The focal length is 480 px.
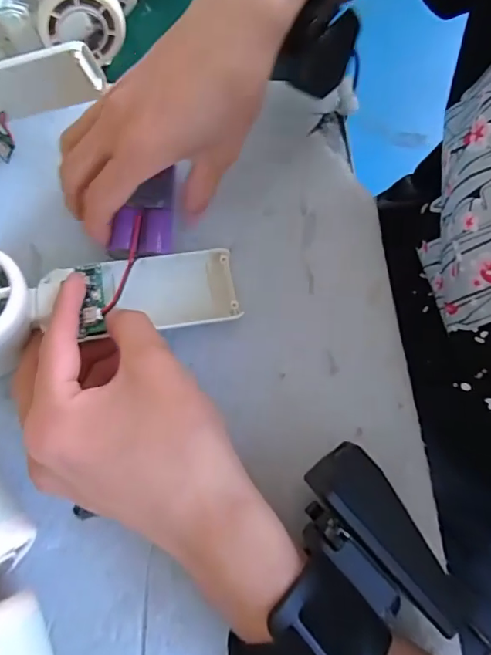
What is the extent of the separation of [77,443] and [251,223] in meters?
0.161

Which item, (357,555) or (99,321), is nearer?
(357,555)

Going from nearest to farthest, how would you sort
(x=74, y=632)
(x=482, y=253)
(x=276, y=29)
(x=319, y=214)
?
(x=276, y=29) → (x=74, y=632) → (x=482, y=253) → (x=319, y=214)

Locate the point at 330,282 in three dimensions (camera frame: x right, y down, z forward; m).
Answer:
(0.047, -0.029, 0.286)

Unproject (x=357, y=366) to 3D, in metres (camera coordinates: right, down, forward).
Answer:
(0.057, 0.016, 0.276)

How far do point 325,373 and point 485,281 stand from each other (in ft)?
0.319

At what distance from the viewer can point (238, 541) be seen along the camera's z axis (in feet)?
0.650

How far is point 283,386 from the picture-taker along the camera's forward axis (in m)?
0.275

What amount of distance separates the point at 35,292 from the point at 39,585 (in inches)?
5.34

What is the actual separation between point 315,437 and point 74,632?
0.459 feet

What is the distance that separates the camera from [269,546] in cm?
19.9

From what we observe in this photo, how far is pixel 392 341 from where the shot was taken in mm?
279

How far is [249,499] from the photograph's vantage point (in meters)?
0.201

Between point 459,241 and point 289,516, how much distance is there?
0.168 metres

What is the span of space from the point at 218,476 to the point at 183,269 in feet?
0.391

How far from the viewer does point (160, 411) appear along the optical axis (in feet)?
0.663

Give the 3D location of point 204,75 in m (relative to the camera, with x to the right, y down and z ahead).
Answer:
(-0.019, -0.117, 0.204)

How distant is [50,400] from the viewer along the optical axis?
19.8cm

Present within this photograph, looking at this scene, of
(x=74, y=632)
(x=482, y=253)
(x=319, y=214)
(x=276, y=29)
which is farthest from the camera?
(x=319, y=214)

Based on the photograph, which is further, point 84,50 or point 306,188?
point 306,188

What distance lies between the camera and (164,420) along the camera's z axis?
0.660 feet

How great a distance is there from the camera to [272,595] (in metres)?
0.194

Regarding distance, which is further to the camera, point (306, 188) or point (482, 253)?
point (306, 188)
